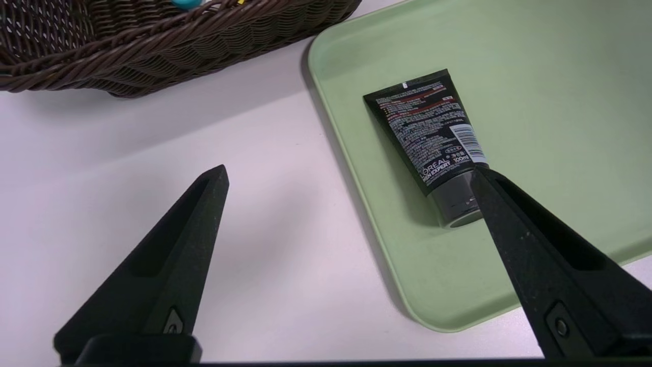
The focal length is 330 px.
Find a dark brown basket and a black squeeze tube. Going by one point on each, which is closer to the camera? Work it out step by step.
Dark brown basket: at (123, 47), depth ≈ 19.5 cm
Black squeeze tube: at (417, 107), depth ≈ 26.8 cm
Depths: 19.5 < 26.8
Closer: dark brown basket
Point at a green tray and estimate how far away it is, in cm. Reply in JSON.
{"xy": [546, 59], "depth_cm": 28.7}
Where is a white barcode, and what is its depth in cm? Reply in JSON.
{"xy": [462, 130], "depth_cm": 24.3}
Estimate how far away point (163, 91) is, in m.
0.300
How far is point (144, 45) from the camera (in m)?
0.196
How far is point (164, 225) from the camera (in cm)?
9.0
